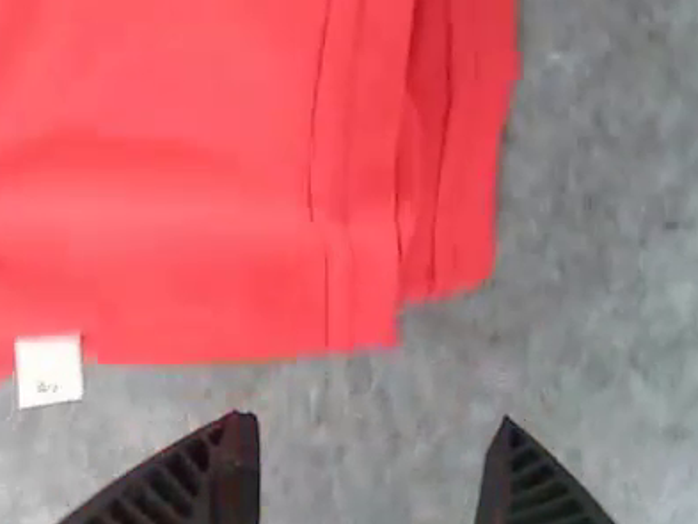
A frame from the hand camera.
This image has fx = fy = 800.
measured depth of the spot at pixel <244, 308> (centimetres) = 19.4
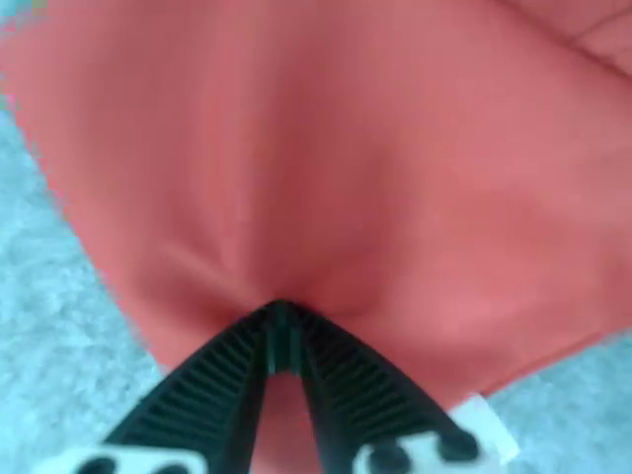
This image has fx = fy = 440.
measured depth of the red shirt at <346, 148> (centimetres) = 11.4
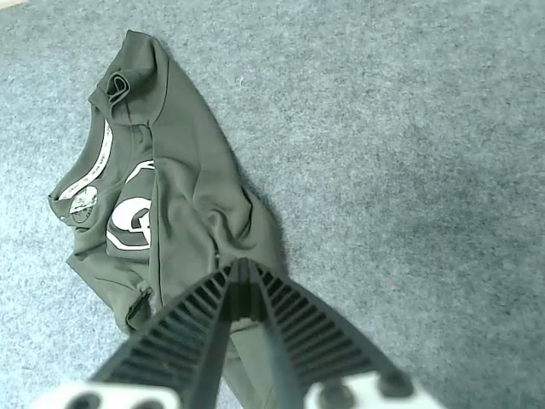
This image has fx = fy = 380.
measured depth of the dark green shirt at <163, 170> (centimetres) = 34.6
